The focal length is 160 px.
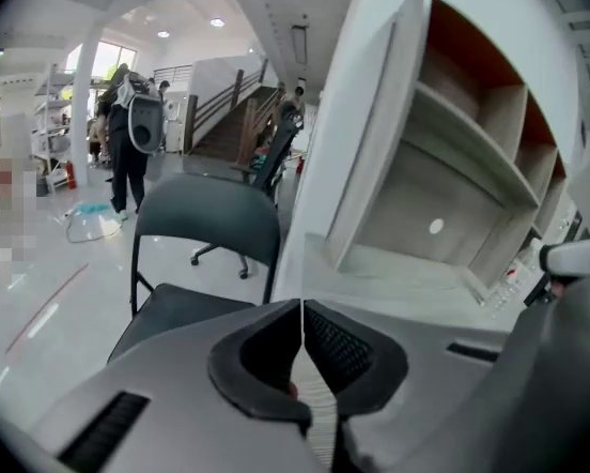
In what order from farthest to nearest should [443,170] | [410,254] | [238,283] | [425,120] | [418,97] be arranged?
1. [238,283]
2. [410,254]
3. [443,170]
4. [425,120]
5. [418,97]

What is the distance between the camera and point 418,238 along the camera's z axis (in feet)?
1.362

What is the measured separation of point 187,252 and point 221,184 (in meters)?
1.026

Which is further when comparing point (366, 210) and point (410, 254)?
point (410, 254)

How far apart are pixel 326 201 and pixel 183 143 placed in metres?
3.934

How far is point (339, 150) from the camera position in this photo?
0.314 m

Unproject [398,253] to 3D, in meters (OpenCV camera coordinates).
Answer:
(0.313, 0.055, 0.437)

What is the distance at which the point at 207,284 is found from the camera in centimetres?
99.0

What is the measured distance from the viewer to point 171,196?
1.241ft

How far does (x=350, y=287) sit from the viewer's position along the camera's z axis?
28.1 centimetres

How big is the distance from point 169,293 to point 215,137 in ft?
13.255

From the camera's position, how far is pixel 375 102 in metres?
0.243

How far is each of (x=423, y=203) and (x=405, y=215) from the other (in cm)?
6.2

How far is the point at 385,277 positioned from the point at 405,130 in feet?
1.083

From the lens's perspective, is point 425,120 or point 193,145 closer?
point 425,120

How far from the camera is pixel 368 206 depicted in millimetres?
240

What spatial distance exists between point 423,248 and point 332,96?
19.90 inches

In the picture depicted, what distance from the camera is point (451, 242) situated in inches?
16.23

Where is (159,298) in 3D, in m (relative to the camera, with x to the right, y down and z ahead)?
(-0.460, 0.217, 0.447)

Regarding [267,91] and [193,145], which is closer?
[193,145]

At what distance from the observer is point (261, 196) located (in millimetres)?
412

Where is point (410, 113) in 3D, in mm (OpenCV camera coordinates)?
(231, -242, 224)

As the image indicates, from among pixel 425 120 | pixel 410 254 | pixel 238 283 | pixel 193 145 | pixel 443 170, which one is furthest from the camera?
pixel 193 145
